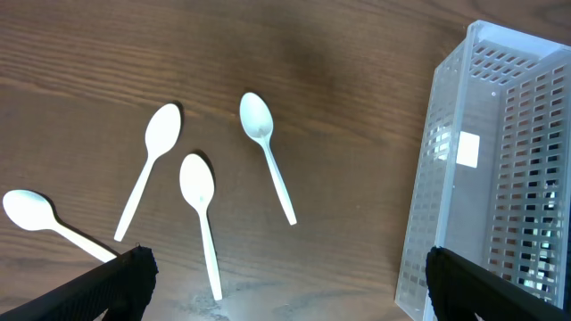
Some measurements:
If you compare the white plastic spoon near (163, 128) and the white perforated container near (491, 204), the one nearest the gripper jaws is the white plastic spoon.
